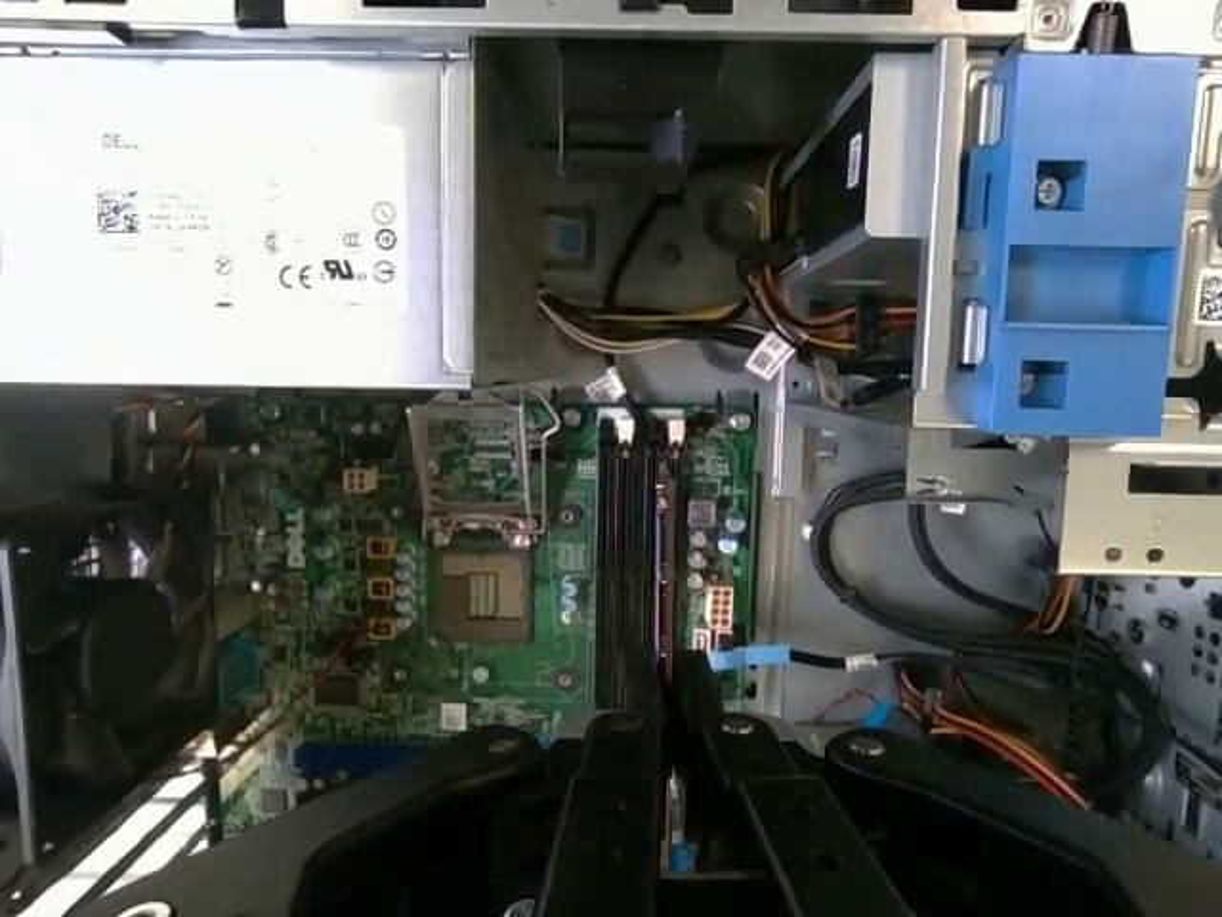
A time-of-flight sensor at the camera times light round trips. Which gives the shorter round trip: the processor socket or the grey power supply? The grey power supply
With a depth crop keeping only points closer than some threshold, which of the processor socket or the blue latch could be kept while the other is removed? The blue latch
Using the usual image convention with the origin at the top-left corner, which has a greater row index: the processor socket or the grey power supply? The processor socket
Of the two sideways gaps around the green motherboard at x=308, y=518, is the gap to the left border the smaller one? Yes
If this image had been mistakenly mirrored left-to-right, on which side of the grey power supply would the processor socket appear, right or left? Left
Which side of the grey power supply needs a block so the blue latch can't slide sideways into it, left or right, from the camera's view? Right
